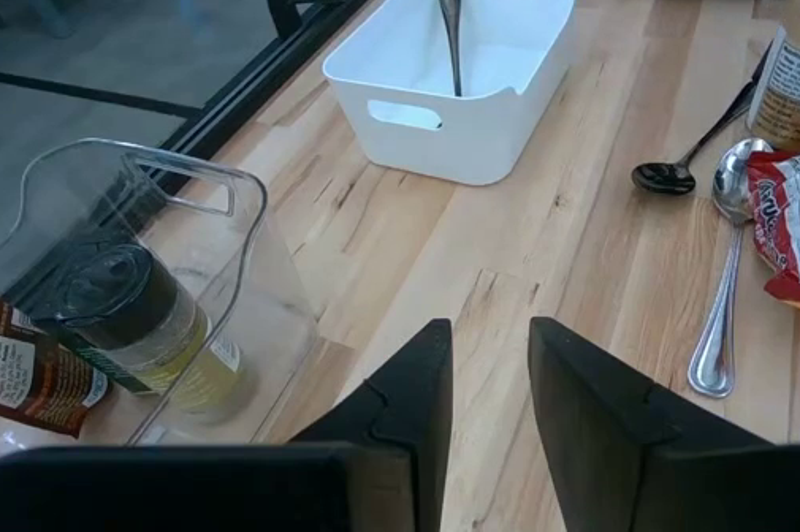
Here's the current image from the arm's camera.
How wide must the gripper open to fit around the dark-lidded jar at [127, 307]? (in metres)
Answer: 0.043 metres.
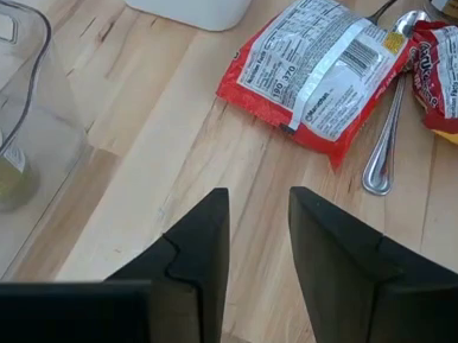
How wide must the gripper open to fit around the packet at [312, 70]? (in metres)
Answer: 0.104 metres.
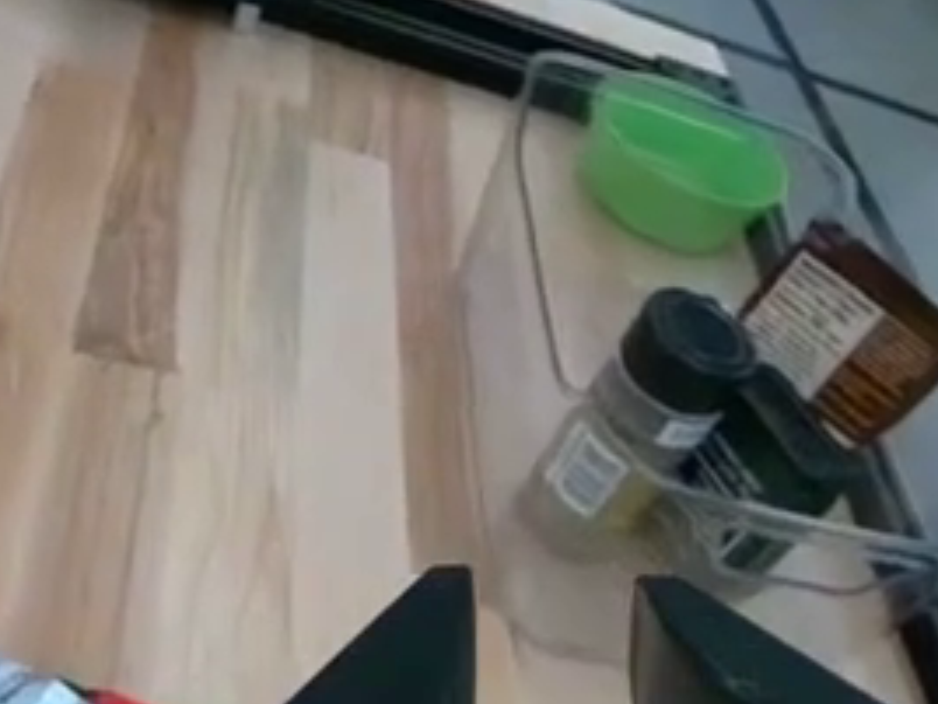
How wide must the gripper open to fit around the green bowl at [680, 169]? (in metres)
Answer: 0.106 metres.
